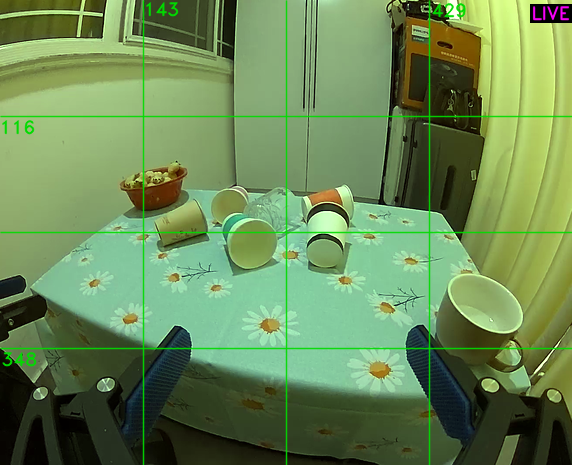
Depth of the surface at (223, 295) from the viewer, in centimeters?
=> 34.7 cm
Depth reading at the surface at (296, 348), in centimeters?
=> 26.8 cm
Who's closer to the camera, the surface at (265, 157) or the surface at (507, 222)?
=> the surface at (507, 222)
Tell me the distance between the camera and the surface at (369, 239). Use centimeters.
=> 48.3 cm
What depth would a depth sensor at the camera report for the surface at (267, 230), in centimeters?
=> 39.4 cm
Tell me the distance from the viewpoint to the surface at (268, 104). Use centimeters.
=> 162.9 cm
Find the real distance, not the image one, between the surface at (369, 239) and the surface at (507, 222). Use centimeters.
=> 82.3 cm
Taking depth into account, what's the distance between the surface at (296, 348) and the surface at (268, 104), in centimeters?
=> 167.4 cm
